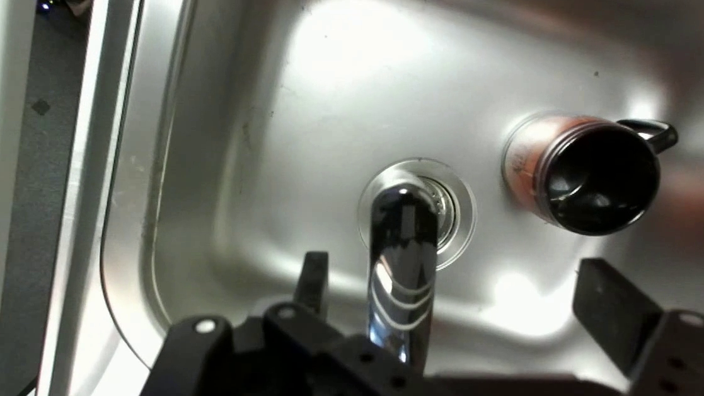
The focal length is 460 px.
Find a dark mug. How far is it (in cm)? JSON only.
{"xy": [580, 159], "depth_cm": 42.2}
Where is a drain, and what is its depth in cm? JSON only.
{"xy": [449, 190], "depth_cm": 45.9}
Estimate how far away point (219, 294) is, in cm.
40.4
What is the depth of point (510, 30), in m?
0.421
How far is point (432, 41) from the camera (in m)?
0.420
